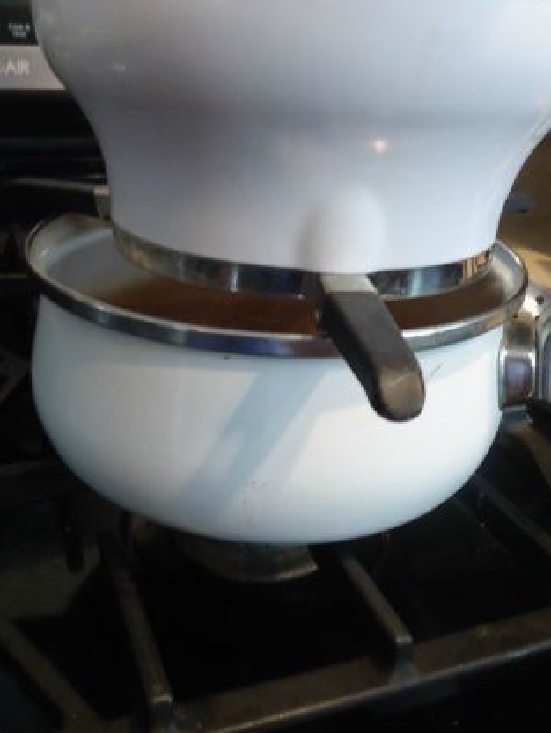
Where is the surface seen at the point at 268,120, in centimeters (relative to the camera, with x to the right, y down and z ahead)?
(0, -7, 25)

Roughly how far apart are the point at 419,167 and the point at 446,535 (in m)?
0.18

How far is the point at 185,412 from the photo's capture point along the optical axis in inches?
11.4

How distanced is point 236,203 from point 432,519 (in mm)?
190

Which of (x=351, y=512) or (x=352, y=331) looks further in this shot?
(x=351, y=512)

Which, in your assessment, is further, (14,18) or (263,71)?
(14,18)

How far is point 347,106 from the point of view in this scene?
24 centimetres

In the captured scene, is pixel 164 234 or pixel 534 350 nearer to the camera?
pixel 164 234

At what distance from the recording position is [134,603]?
30 cm

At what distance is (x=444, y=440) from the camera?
1.03 ft

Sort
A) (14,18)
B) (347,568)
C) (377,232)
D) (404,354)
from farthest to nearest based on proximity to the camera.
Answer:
(14,18) → (347,568) → (377,232) → (404,354)

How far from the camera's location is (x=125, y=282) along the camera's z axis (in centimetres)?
39

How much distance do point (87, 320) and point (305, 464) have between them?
89 mm

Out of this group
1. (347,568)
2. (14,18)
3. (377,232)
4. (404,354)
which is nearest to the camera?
(404,354)

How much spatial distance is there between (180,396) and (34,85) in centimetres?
36

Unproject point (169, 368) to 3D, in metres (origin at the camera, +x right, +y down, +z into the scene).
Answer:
(-0.04, 0.00, 0.29)

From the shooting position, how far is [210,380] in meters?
0.28

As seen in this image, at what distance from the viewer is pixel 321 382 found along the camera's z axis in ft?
0.94

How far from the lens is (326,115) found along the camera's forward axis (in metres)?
0.25

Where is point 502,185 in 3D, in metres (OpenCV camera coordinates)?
(0.08, -0.06, 0.30)

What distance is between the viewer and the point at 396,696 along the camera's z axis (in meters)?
0.28

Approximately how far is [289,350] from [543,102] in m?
0.11

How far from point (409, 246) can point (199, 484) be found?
4.2 inches
